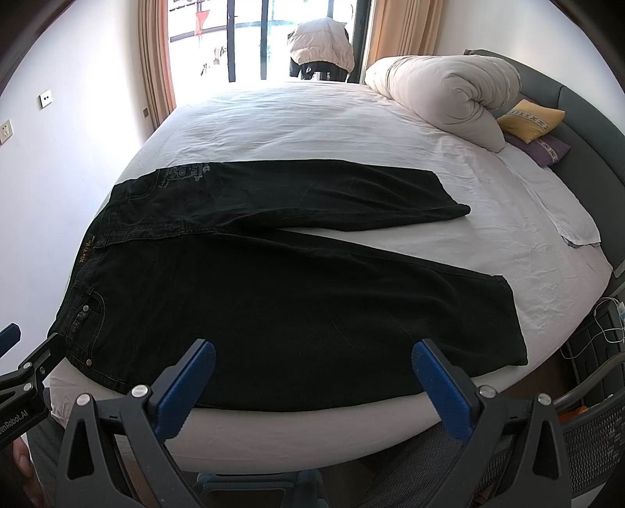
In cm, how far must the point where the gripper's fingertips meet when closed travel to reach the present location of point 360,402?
12.7

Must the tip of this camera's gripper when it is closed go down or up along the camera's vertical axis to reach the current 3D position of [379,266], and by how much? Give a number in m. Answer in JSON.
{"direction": "up", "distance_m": 0.043}

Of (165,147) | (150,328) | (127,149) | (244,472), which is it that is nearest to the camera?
(244,472)

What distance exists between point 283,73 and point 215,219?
256.0 cm

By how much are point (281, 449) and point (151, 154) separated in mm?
663

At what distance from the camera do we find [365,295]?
27.5 centimetres

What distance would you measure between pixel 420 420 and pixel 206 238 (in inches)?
12.96

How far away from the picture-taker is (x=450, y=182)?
0.505m

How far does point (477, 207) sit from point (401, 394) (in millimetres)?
475

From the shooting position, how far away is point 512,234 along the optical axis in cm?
42.2

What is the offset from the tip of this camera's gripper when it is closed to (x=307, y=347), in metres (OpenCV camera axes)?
(-0.004, 0.040, 0.105)

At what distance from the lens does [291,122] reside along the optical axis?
2.016ft

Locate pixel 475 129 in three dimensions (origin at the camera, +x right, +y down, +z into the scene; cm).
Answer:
(69.6, -59.9, 71.7)

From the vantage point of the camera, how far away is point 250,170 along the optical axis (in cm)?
40.4

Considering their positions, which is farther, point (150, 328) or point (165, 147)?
point (165, 147)

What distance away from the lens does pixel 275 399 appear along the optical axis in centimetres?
20.1

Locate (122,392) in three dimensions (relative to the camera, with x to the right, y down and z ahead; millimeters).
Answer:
(-198, 128, 175)

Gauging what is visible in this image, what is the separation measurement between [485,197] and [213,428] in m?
0.727

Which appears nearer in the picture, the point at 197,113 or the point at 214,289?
the point at 214,289

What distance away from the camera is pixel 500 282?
0.303 meters

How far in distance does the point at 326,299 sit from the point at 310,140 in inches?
17.42

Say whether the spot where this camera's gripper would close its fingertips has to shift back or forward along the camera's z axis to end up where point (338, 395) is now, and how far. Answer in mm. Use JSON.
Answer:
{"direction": "forward", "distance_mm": 80}

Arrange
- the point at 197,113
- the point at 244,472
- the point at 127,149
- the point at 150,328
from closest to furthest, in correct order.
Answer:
the point at 244,472
the point at 150,328
the point at 197,113
the point at 127,149

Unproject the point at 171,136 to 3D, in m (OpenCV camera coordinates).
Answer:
(-0.405, -0.395, 0.544)

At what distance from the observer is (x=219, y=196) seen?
35.3 centimetres

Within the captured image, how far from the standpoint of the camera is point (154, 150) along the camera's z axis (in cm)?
48.7

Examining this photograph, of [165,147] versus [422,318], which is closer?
[422,318]
